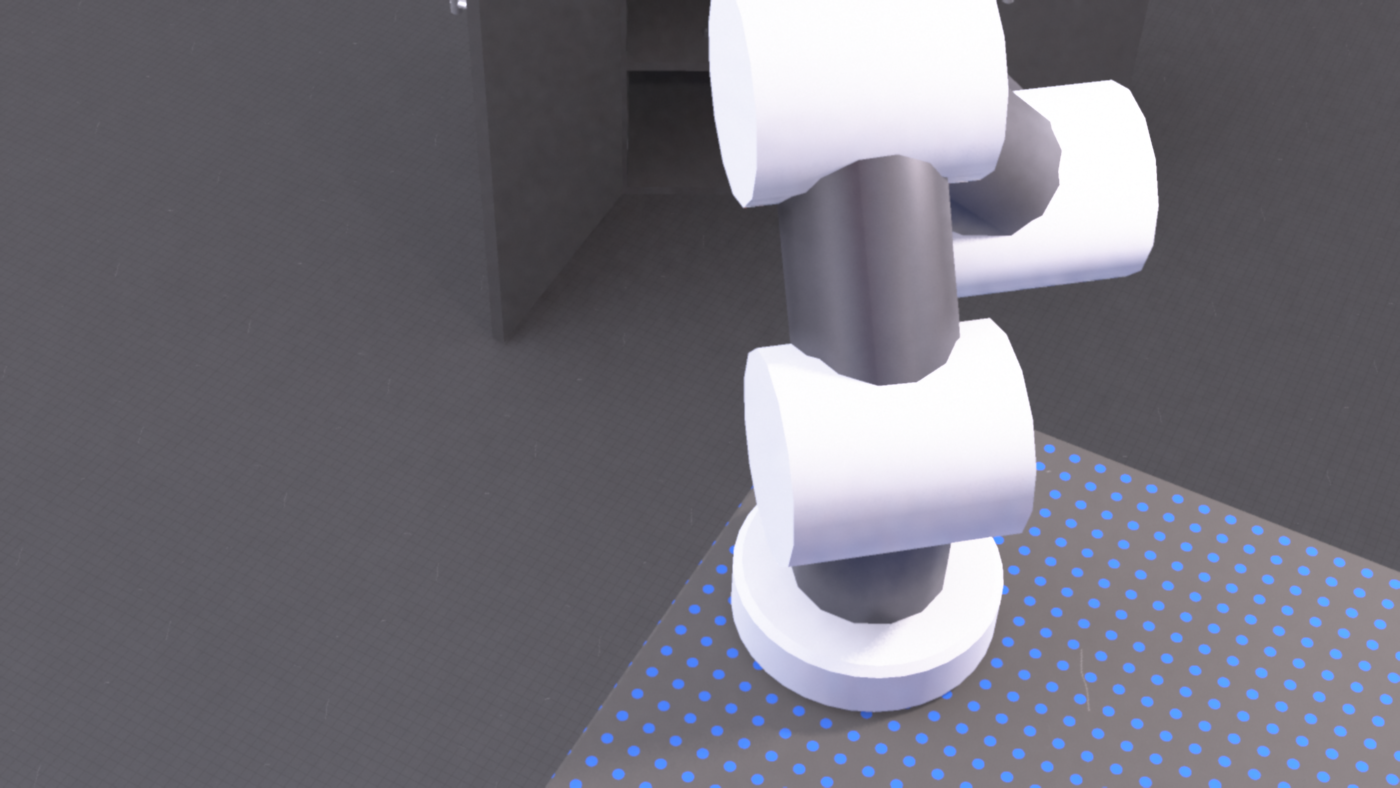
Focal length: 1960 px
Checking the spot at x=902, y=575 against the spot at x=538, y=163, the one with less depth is the spot at x=902, y=575.
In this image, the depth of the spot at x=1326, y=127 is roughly 237.6 centimetres.
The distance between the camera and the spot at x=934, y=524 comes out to 83.7 centimetres.
